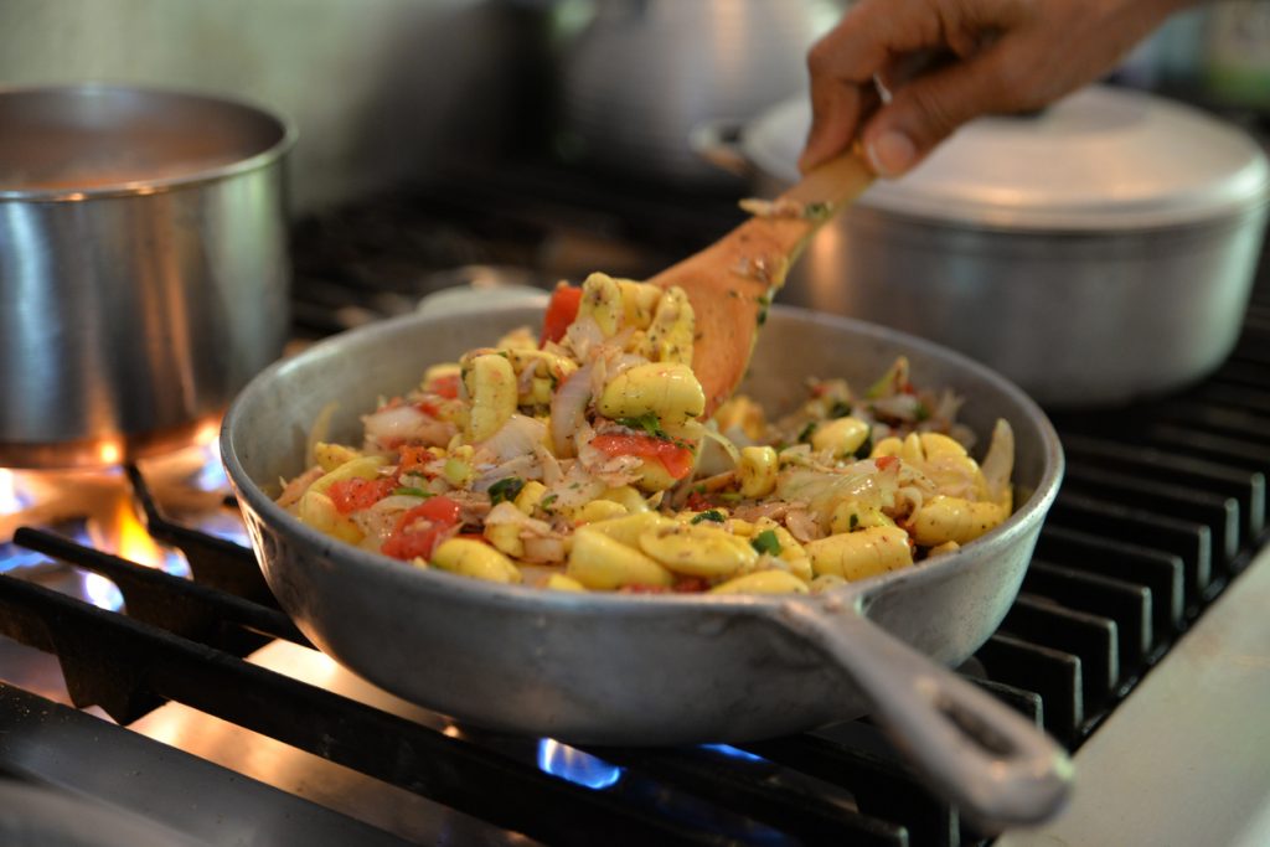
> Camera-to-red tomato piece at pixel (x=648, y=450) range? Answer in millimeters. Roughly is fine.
I'd estimate 643 millimetres.
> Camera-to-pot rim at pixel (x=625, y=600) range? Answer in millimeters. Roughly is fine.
I'd estimate 540 millimetres.
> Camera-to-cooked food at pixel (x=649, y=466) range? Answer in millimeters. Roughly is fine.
I'd estimate 642 millimetres.
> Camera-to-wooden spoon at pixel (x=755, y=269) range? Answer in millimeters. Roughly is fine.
I'd estimate 737 millimetres.
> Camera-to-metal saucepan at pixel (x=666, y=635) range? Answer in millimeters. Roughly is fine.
I'd estimate 546 millimetres.
